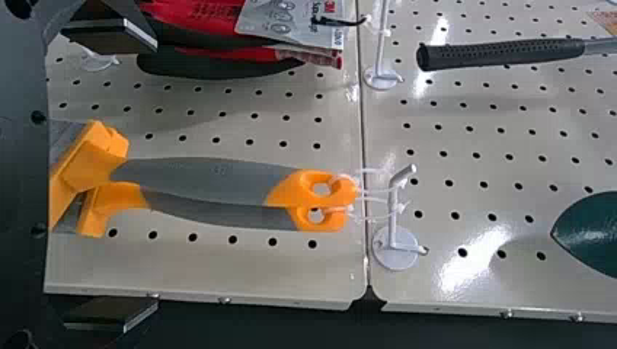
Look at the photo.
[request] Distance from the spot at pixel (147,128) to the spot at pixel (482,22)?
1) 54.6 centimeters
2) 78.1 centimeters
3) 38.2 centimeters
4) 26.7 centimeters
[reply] 3) 38.2 centimeters
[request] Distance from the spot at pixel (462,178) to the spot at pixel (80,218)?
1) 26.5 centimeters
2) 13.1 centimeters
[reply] 1) 26.5 centimeters
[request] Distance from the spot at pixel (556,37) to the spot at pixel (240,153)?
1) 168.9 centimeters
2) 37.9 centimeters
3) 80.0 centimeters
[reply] 2) 37.9 centimeters
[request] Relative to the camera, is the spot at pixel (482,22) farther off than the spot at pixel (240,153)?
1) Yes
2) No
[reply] 1) Yes
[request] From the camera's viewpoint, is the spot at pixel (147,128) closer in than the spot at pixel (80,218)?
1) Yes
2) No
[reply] 2) No
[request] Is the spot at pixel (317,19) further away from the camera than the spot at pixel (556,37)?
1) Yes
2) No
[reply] 2) No
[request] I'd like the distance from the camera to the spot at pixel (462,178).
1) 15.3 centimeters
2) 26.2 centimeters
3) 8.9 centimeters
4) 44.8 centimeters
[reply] 2) 26.2 centimeters
